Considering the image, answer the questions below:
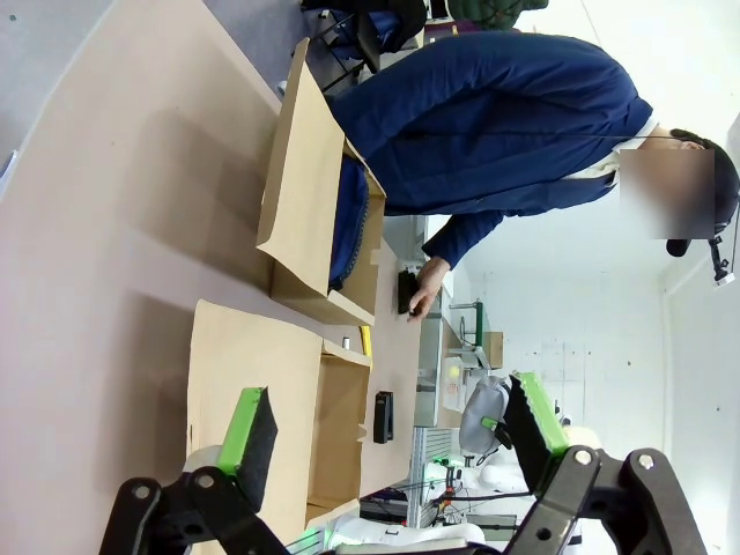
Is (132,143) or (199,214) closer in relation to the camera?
(132,143)

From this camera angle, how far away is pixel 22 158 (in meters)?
0.23

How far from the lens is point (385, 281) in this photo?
98.8 cm

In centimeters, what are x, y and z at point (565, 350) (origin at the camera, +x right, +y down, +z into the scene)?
(169.7, 58.2, 333.5)

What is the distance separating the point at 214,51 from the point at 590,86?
22.70 inches

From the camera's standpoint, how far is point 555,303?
3514 mm

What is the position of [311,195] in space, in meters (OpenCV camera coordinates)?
(-0.065, -0.098, 0.462)

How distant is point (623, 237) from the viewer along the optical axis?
117.06 inches

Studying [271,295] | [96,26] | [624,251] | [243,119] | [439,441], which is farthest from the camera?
[624,251]

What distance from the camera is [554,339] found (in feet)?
11.19

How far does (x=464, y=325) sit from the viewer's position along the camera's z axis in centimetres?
251.7

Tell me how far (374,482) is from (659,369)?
3.21m

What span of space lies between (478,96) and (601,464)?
2.315ft

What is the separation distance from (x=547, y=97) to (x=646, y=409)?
3328 mm

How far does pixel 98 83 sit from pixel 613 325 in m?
3.83

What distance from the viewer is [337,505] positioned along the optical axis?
561 mm

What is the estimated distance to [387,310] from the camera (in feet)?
3.31

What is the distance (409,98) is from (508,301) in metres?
3.32

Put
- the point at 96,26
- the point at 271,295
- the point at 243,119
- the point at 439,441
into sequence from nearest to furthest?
1. the point at 96,26
2. the point at 243,119
3. the point at 271,295
4. the point at 439,441

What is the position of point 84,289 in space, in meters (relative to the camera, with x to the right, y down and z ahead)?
(-0.235, 0.005, 0.291)

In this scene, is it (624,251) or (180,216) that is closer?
(180,216)

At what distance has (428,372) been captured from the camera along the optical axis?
7.318 ft

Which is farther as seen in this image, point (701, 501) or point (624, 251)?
point (624, 251)
